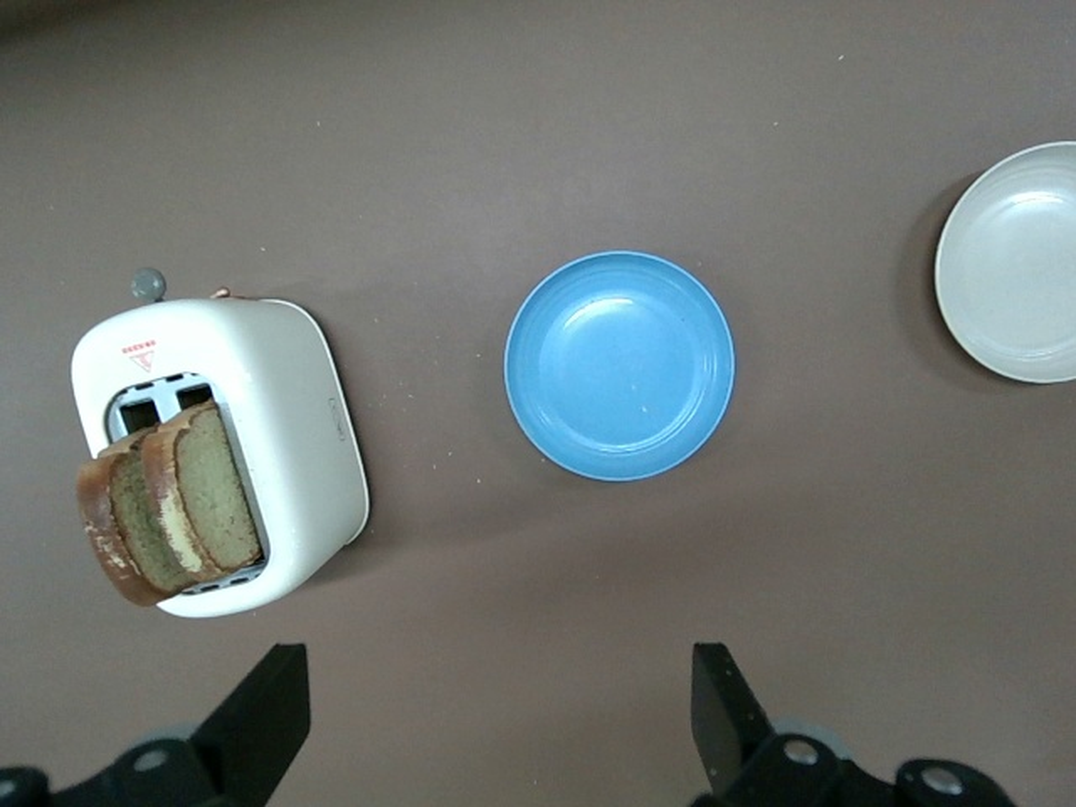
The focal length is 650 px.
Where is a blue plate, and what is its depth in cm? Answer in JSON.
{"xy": [617, 353], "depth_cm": 58.0}
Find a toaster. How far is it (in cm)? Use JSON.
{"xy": [256, 357], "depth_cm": 45.2}
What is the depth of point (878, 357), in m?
0.580
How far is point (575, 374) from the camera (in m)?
0.583
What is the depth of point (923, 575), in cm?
60.4
